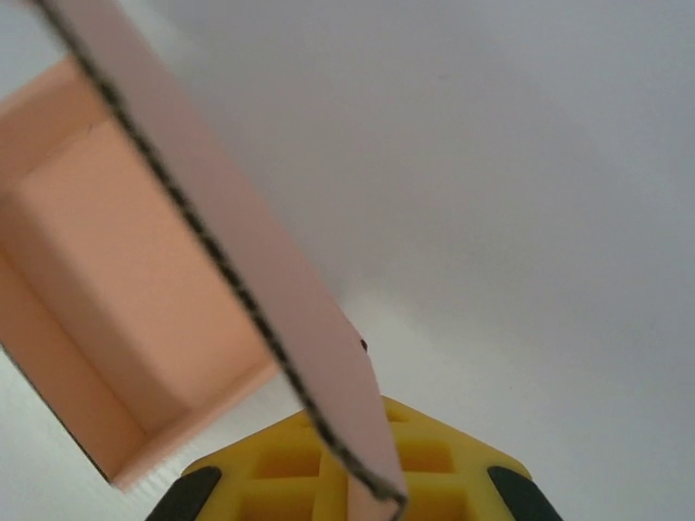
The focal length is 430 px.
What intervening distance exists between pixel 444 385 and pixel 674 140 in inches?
7.32

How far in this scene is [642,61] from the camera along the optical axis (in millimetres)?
233

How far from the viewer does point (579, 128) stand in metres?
0.23

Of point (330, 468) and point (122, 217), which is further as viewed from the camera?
point (122, 217)

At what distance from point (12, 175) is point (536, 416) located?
0.28 meters

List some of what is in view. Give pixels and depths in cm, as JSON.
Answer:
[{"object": "paper box", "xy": [119, 271], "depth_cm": 20.4}]

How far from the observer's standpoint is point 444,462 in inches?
2.67

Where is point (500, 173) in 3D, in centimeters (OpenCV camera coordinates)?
(7.9, -4.6, 22.3)

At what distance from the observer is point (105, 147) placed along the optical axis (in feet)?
0.67

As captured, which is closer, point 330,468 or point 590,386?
point 330,468

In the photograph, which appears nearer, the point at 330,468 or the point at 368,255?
the point at 330,468

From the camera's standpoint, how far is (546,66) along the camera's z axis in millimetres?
228

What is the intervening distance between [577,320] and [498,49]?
151 mm

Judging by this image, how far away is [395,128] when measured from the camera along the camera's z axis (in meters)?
0.22

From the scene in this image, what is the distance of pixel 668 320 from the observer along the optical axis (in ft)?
0.74

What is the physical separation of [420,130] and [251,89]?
0.09 m

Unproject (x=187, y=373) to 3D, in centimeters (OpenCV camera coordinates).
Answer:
(-7.9, 5.6, 20.5)

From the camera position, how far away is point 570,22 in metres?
0.23
